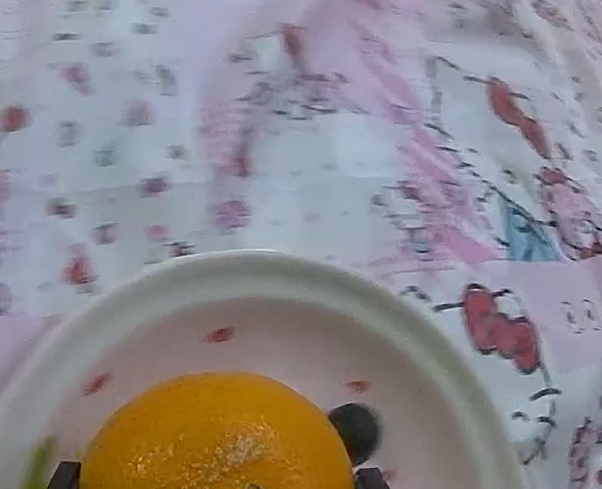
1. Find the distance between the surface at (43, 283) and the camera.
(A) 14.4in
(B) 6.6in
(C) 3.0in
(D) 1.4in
B
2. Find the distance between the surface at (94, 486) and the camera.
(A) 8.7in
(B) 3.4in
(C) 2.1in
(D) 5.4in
B
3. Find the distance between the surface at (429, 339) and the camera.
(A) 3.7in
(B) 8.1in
B
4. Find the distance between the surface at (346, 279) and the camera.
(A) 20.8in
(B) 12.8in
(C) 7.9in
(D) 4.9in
C
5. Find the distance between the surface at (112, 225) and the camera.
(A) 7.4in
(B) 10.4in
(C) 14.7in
A
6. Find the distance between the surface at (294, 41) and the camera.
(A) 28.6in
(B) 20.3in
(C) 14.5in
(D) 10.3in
D
